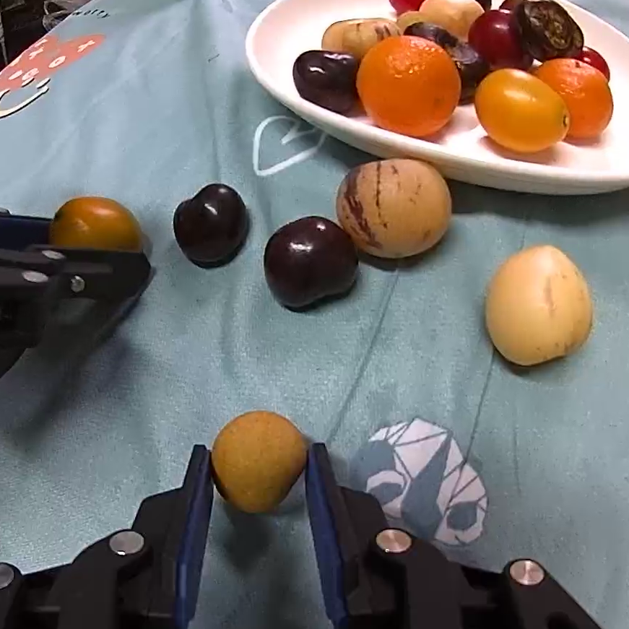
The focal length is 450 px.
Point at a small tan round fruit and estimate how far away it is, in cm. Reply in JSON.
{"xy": [259, 461], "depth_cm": 10.8}
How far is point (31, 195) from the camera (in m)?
0.228
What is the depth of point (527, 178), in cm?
12.8
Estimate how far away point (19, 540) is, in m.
0.138
